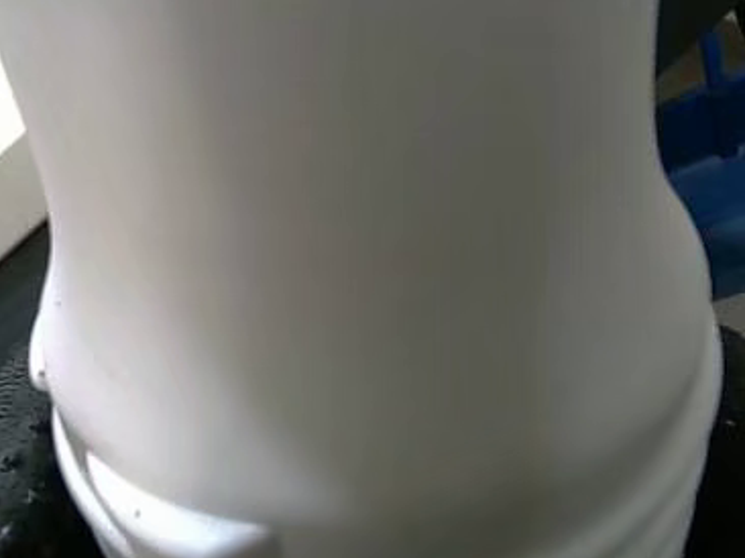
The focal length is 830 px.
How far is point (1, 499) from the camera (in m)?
0.061
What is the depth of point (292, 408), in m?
0.061
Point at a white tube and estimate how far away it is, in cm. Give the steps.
Position in the image: (377, 355)
Opposite edges: (54, 256), (682, 211)
Apparent span = sqrt((682 - 54)^2 + (256 - 211)^2) = 630 px
True span: about 4.9 cm
Distance = focal length * true span / apparent span = 830 * 4.9 / 630 = 6.5 cm
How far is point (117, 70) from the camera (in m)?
0.055
